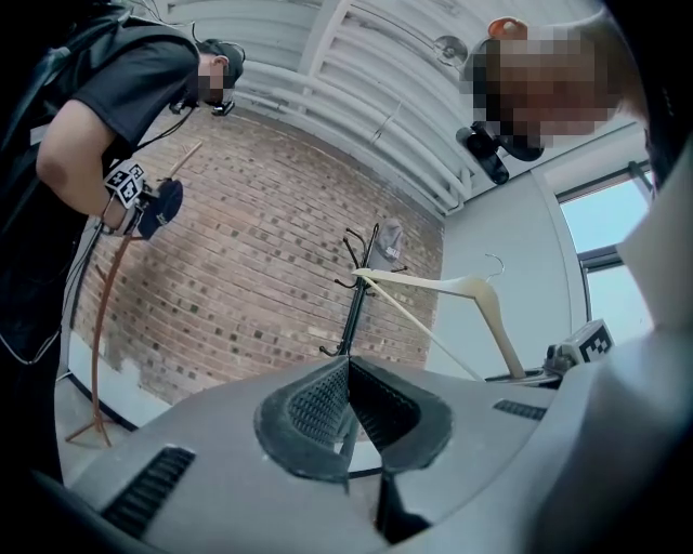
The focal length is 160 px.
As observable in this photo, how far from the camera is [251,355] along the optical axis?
756mm

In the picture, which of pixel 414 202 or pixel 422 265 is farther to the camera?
pixel 414 202

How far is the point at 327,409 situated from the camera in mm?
76

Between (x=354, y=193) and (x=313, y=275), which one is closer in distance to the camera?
(x=313, y=275)

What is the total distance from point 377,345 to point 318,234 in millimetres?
856

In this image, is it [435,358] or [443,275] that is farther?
[443,275]

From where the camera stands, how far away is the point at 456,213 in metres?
1.582

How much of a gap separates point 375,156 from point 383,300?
3.946ft

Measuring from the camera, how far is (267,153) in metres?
0.960

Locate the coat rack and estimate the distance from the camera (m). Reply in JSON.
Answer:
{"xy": [357, 308], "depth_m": 0.744}

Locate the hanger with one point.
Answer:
(454,289)

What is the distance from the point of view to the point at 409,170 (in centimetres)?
120.3

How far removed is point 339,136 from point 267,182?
731 millimetres

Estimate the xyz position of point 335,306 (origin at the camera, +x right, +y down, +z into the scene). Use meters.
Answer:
(-0.081, 0.185, 1.002)

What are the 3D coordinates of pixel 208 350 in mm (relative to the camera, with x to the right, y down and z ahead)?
(-735, 385, 663)

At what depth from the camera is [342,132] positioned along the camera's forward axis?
3.571 ft

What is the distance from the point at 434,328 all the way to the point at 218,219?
181.7 cm

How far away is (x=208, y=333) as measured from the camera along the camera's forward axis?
0.679 metres

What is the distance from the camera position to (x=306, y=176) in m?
1.061
